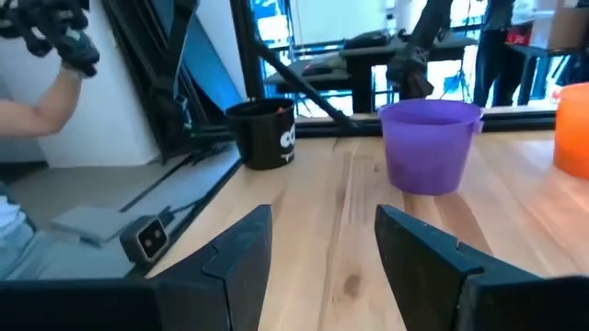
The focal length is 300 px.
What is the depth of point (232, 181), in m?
0.573
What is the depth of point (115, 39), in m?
2.604
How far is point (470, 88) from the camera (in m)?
2.908
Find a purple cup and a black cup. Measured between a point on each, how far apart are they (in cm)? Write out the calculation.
Purple cup: at (431, 142), depth ≈ 40.5 cm
Black cup: at (265, 133), depth ≈ 56.0 cm
Offset in the image plane ≈ 24.4 cm
Depth offset = 56.0 − 40.5 = 15.5 cm
Total distance = √(offset in the image plane² + depth offset²) = √(24.4² + 15.5²) = 28.9 cm
